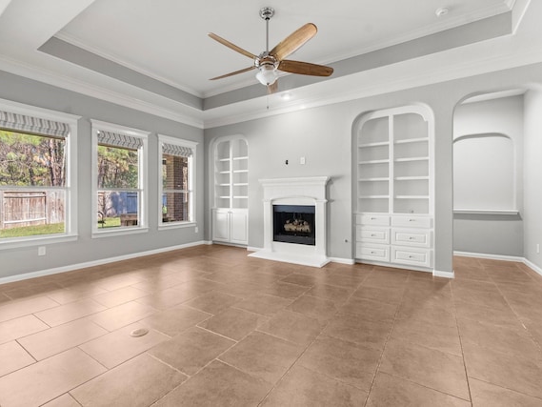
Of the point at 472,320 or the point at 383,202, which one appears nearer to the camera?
the point at 472,320

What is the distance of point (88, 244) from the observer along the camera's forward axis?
460 cm

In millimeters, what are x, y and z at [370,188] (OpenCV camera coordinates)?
(1780, -274, 5074)

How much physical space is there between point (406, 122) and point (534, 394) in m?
3.99

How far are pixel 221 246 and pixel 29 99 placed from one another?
428cm

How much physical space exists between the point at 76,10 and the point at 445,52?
4285 mm

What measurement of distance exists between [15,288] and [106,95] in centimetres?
322

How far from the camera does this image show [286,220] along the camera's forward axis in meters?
5.73

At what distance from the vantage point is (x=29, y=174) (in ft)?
13.2

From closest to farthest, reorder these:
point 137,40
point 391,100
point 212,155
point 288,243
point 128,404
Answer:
point 128,404, point 137,40, point 391,100, point 288,243, point 212,155

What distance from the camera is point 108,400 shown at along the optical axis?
1587 millimetres

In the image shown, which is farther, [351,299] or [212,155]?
[212,155]

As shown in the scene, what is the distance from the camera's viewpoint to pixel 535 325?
2.62m

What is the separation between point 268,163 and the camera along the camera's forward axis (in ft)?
19.3

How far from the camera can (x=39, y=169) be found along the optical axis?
13.5 ft

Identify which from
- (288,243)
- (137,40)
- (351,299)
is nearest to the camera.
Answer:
(351,299)

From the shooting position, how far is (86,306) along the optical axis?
2.97 m

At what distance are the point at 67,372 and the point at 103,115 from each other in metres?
4.22

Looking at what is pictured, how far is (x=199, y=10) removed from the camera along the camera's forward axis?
3233mm

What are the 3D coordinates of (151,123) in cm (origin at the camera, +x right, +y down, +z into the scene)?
(-240, -161, 558)

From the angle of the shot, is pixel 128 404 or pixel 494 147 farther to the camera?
pixel 494 147

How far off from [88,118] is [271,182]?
11.1 ft

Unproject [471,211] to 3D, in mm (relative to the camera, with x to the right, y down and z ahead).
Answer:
(3787, 144, 5355)
